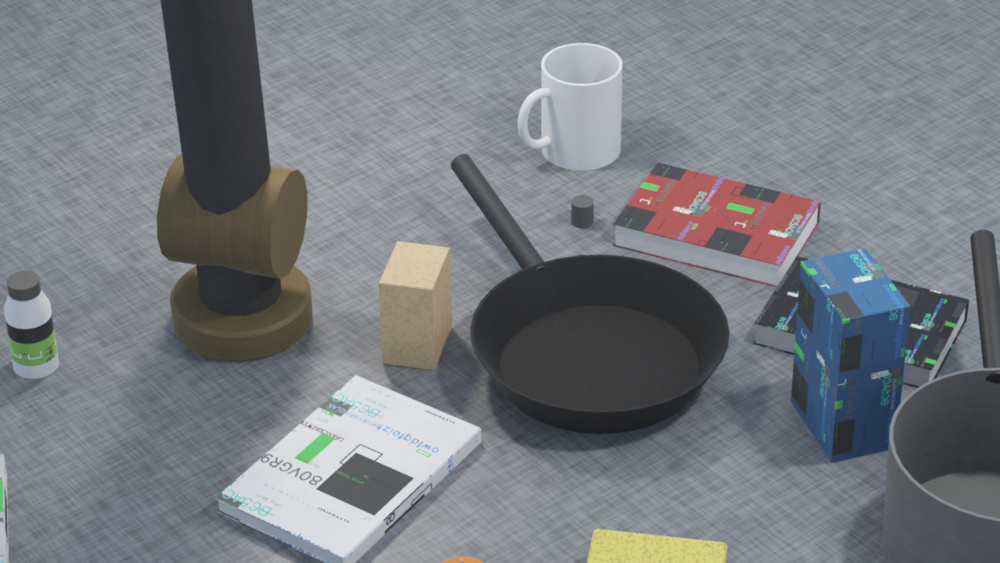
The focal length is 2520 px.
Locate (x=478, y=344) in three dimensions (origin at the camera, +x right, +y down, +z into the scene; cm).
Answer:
(-1.9, 5.8, 232.8)

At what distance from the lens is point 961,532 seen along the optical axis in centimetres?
203.1

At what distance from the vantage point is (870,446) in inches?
88.45

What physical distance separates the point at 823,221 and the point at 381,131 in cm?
48.6

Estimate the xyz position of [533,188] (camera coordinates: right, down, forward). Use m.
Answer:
(0.034, -0.095, 2.600)

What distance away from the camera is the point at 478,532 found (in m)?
2.176

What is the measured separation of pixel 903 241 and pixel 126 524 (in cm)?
83.6

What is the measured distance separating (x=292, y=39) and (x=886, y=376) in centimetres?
93.2

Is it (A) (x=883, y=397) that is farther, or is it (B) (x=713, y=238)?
(B) (x=713, y=238)

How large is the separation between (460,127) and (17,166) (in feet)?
1.539

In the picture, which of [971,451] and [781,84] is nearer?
[971,451]

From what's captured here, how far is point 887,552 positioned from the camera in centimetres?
213.7

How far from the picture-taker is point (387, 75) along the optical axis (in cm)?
278.3

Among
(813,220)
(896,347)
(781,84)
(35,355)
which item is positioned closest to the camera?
(896,347)

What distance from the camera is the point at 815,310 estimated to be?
7.245 ft

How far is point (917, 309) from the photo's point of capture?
7.819 ft

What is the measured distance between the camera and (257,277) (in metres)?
2.354
